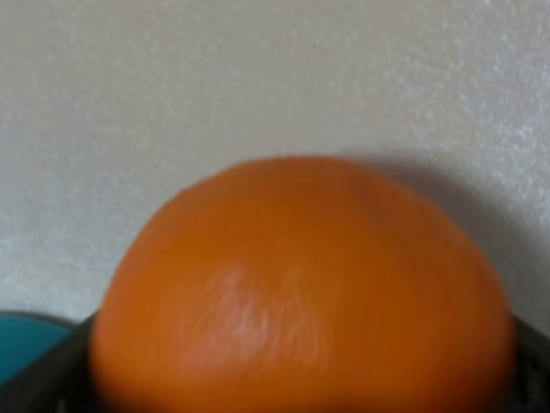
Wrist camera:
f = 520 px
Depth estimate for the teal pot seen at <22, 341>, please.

5.4 in

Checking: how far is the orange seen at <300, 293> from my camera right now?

2.9 in

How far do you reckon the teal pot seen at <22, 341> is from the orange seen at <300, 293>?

3.8 in

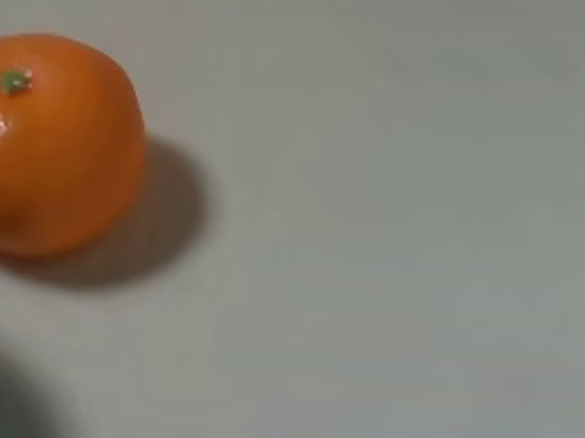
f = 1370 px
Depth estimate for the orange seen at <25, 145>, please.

17.4 in

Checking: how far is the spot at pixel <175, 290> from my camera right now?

18.6 in

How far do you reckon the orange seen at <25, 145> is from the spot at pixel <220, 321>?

3.3 in

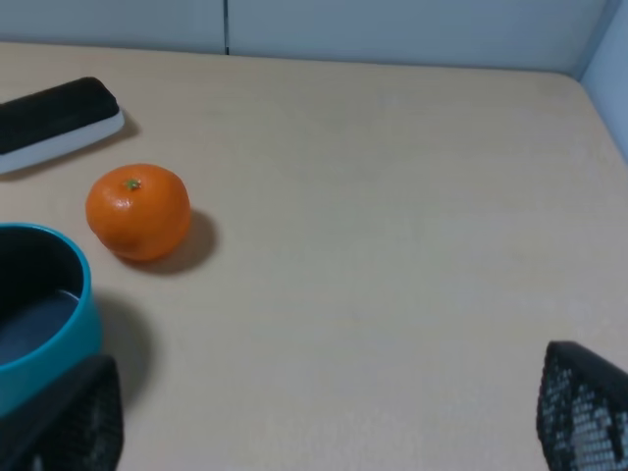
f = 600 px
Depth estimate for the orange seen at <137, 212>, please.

17.0 in

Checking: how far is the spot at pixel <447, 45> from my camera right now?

27.6 in

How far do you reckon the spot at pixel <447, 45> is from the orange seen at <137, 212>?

17.3 in

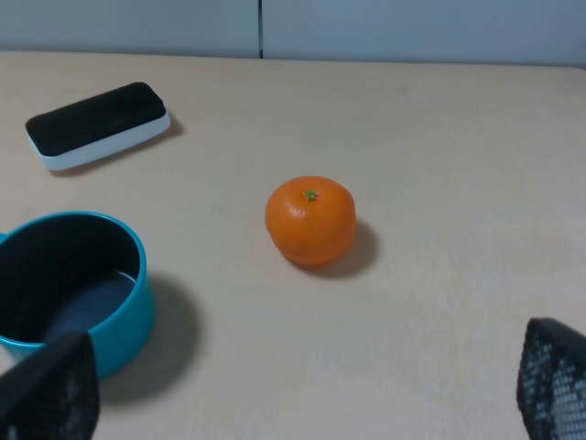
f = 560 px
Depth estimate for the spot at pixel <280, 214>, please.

17.6 in

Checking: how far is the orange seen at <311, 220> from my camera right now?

17.0 in

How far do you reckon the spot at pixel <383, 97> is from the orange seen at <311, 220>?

10.0 in

